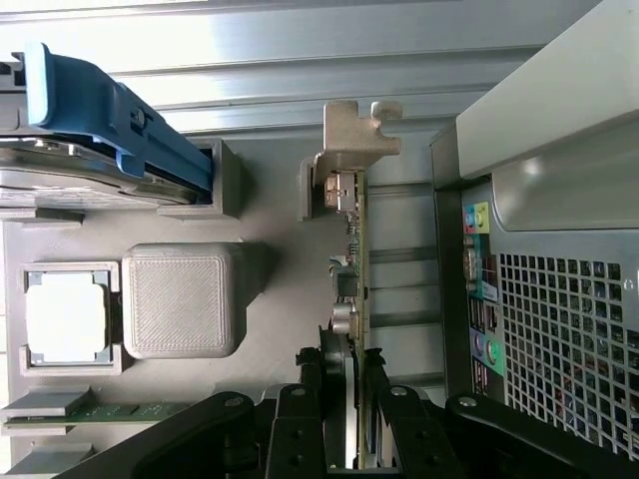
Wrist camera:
For my depth test, please say which of the spot at pixel <153, 167> and the spot at pixel <527, 57> is the farther object.
a. the spot at pixel <527, 57>
b. the spot at pixel <153, 167>
Answer: a
Can you tell me which is farther away, the spot at pixel <526, 73> or the spot at pixel <58, 98>?
a. the spot at pixel <526, 73>
b. the spot at pixel <58, 98>
Answer: a
Give the depth of the spot at pixel <50, 70> relative to the camera.
a. 0.046 metres
b. 0.029 metres
c. 0.076 metres
Answer: c
